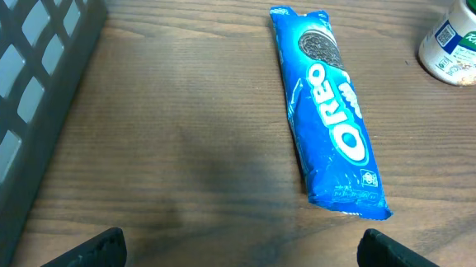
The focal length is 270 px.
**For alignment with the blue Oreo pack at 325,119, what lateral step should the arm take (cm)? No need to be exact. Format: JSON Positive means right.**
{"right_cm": 6}

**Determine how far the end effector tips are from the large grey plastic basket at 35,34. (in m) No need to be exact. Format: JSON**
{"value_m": 0.16}

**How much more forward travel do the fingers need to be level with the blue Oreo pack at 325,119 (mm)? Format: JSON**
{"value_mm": 112}

